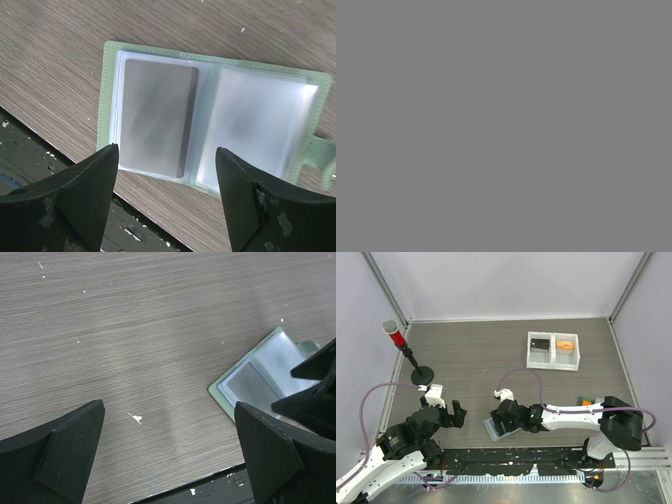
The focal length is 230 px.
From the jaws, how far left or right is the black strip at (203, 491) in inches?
1.7 inches right
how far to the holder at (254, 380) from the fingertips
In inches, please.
~8.3 inches
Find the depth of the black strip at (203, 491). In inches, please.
~11.7 inches
